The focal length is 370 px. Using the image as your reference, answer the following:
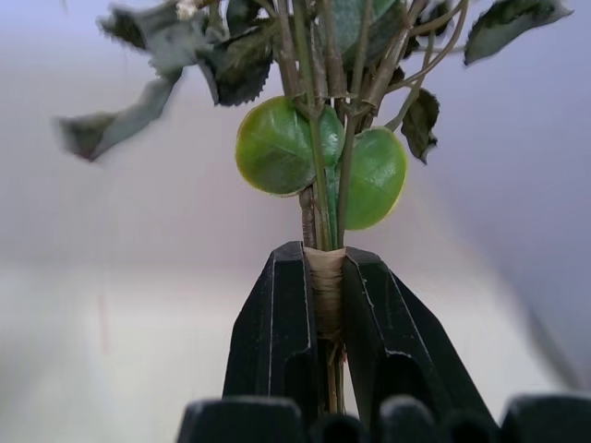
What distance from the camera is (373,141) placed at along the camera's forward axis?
0.102 m

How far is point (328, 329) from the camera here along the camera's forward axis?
8.7cm

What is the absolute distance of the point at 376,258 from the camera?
0.282ft

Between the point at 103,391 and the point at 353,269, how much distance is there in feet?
0.649

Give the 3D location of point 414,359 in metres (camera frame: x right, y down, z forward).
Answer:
(0.021, 0.023, 0.061)

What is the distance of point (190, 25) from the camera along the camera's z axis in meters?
0.099

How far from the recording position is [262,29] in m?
0.097

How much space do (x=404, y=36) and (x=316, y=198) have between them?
0.050 metres

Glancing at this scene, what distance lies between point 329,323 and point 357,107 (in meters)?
0.057

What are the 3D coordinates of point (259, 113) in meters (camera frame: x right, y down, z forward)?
(-0.009, -0.029, 0.098)

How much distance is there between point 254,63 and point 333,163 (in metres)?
0.036

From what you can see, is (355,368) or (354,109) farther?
(354,109)

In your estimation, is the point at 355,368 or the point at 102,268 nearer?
the point at 355,368

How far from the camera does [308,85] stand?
94mm

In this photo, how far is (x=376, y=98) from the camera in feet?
0.322

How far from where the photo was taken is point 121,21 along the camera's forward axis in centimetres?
9.8

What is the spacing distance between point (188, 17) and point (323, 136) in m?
0.050

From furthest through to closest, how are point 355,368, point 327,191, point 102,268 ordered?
point 102,268
point 327,191
point 355,368

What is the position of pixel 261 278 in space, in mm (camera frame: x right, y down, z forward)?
(-7, 13, 80)

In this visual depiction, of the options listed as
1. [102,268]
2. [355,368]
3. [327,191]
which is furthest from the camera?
[102,268]

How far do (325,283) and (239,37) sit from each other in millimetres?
69

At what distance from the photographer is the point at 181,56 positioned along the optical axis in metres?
0.101
